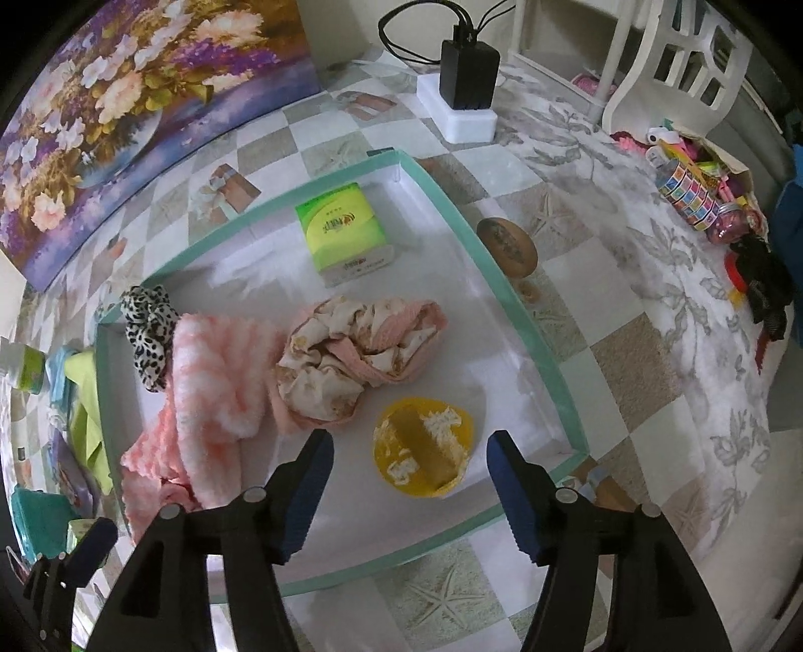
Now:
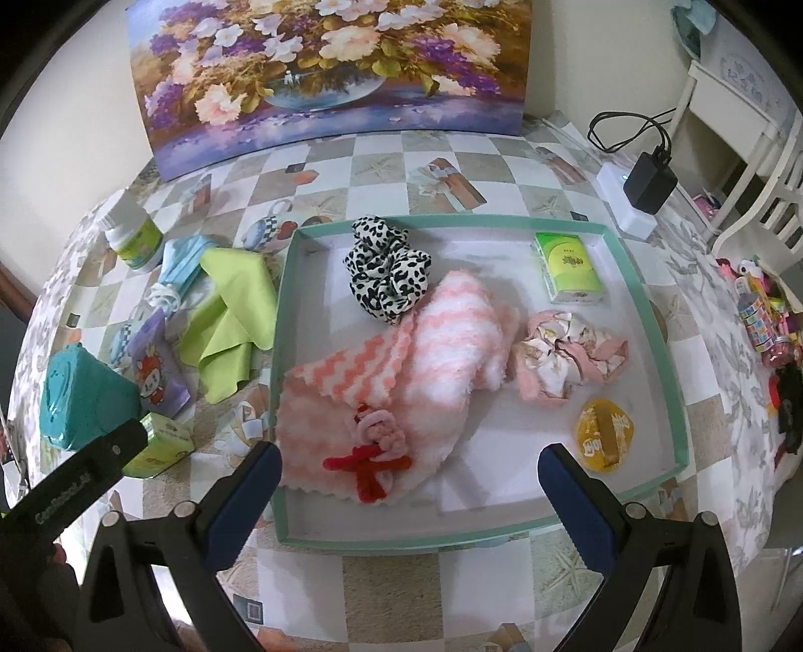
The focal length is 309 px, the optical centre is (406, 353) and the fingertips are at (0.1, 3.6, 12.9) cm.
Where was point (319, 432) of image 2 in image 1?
[157, 505]
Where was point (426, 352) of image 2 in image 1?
[178, 419]
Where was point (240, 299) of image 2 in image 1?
[90, 400]
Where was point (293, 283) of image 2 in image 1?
[108, 373]
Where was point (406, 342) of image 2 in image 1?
[170, 410]
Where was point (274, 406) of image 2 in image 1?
[119, 494]
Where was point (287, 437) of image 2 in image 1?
[138, 517]
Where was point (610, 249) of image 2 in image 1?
[412, 176]
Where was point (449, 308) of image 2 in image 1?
[175, 369]
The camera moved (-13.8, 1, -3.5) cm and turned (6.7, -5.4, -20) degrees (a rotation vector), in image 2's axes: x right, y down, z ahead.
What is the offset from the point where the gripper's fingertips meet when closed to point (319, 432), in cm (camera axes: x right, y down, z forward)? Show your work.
In image 1: (157, 505)
Lens distortion: too large to triangulate
Depth by eye ≈ 18.9 cm
Right of the camera ≈ -5.6 cm
Down from the camera ≈ 5.1 cm
Offset = (right, down, depth) - fingertips = (-5.6, 5.1, 18.9) - (0.1, 3.6, 12.9) = (-5.7, 1.5, 6.0) cm
If I closed now, would that point be between the fingertips? no
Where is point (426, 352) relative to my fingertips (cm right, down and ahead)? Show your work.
In image 1: (178, 419)
Lens distortion: too large to triangulate
Depth by eye ≈ 18.5 cm
Right of the camera = (x - centre x) · depth / focal length = (426 - 406) · 18.5 / 309 = 1.2 cm
Down from the camera = (y - centre y) · depth / focal length = (352 - 353) · 18.5 / 309 = -0.1 cm
Offset = (right, down, depth) - fingertips = (1.2, -0.1, 18.5) - (0.1, 3.6, 12.9) = (1.1, -3.7, 5.6) cm
If I closed now, would that point be between the fingertips? no
